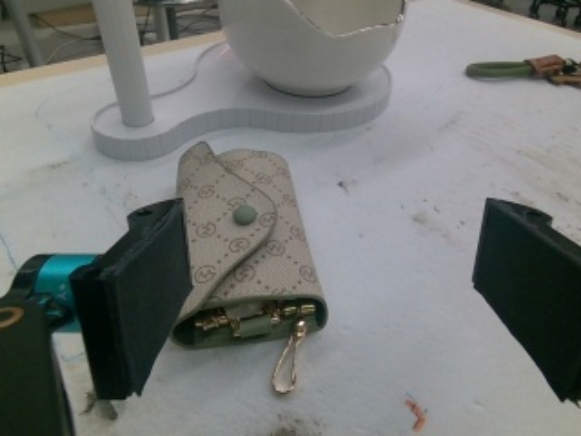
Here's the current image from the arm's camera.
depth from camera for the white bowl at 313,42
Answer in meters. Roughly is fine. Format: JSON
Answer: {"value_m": 0.25}
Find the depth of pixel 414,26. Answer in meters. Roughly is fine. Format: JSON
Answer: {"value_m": 0.51}
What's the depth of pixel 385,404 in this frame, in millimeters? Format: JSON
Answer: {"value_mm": 149}
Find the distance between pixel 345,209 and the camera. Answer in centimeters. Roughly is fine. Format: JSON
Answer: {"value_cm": 23}
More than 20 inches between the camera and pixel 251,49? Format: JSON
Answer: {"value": false}
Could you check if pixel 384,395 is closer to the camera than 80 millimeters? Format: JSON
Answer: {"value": false}
